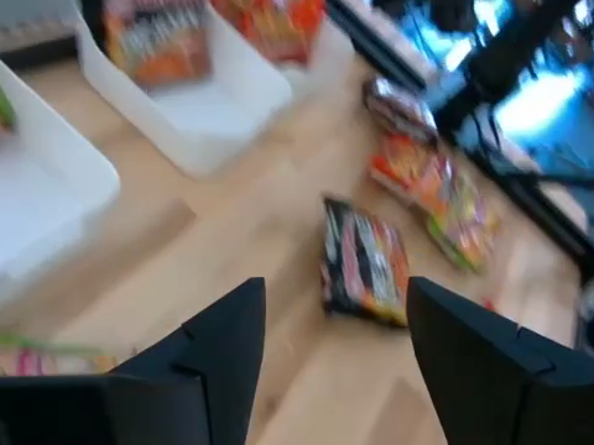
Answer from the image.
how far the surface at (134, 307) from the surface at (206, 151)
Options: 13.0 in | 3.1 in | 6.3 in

6.3 in

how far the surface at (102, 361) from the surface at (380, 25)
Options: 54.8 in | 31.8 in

31.8 in

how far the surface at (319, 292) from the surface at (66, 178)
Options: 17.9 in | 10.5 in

10.5 in

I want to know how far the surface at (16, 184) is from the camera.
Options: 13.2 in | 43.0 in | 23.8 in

13.2 in

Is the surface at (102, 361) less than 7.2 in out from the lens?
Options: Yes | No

No

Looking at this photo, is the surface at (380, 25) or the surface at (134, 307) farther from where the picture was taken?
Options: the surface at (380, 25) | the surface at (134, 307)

the surface at (380, 25)

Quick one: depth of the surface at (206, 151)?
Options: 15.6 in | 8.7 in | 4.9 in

15.6 in

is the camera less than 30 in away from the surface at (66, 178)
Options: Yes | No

Yes

